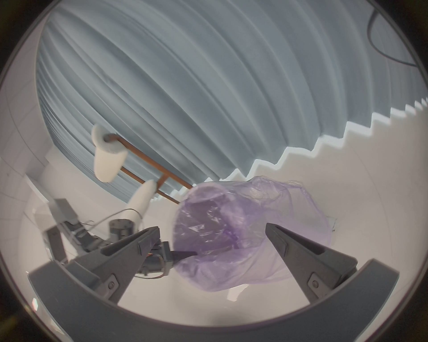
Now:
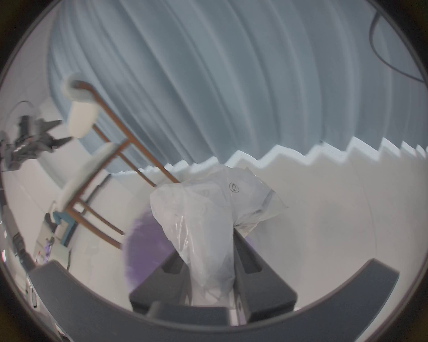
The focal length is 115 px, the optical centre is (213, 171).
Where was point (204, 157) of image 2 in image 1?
[228, 171]
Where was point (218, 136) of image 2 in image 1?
[239, 153]
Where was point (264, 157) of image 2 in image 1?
[279, 160]
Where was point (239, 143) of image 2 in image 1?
[255, 153]
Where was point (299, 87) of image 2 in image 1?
[294, 101]
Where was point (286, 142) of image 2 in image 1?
[293, 143]
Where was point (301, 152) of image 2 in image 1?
[307, 148]
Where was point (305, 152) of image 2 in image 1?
[310, 147]
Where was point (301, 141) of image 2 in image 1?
[305, 139]
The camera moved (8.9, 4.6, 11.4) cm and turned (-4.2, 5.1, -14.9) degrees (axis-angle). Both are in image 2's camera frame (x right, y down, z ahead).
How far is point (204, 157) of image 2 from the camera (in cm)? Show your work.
Same point in image 1: (228, 171)
Lens distortion: small
Corrected for the turn = (228, 171) rotated by (4.2, -5.1, 14.9) degrees = (218, 165)
Shift in x = 218 - 204 = 14 px
Pixels from centre = 218 - 213 = 5 px
Depth = (focal length · move right - pixels from centre · move ahead) / shift = (115 · 8.9 - 5 · 11.4) / 14 = (1023.5 - 57) / 14 = 966.5 / 14 = 69.0 cm
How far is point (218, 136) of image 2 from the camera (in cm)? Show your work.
Same point in image 1: (239, 153)
Lens distortion: small
Corrected for the turn = (239, 153) rotated by (4.2, -5.1, 14.9) degrees = (234, 151)
Shift in x = 234 - 218 = 16 px
Pixels from centre = 234 - 213 = 21 px
Depth = (focal length · move right - pixels from centre · move ahead) / shift = (115 · 8.9 - 21 · 11.4) / 16 = (1023.5 - 239.4) / 16 = 784.1 / 16 = 49.0 cm
